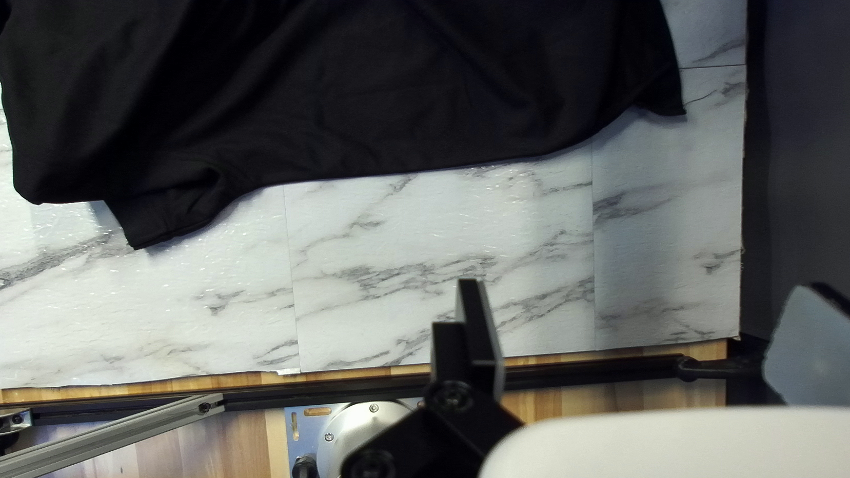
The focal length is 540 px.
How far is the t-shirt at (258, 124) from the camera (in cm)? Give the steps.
Actual size ≈ 54.5 cm
Edges: (7, 124), (606, 124)
Size in the image = 606 - 7 = 599 px
Distance = focal length * actual size / size in the image = 540 * 54.5 / 599 = 49.1 cm
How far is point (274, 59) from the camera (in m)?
0.510
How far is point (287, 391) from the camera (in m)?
0.558
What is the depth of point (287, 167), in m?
0.526
